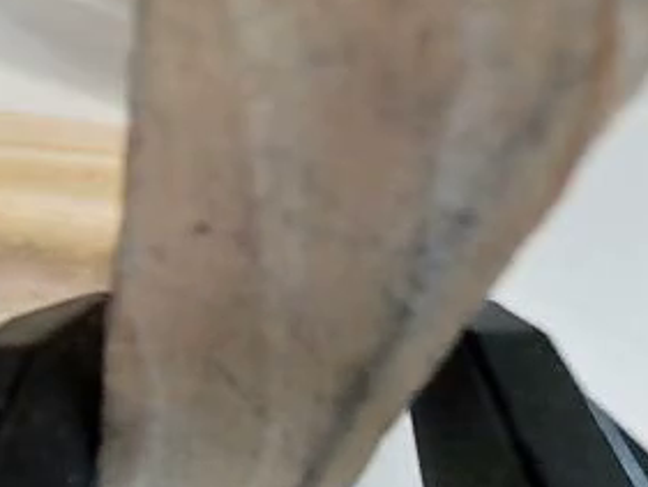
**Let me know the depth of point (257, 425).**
About 73 millimetres from the camera.

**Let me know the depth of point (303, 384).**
About 69 millimetres from the camera.

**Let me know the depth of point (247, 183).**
About 61 millimetres from the camera.

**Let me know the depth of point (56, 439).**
About 66 millimetres from the camera.

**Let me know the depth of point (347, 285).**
About 64 millimetres from the camera.

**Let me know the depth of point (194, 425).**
About 74 millimetres from the camera.

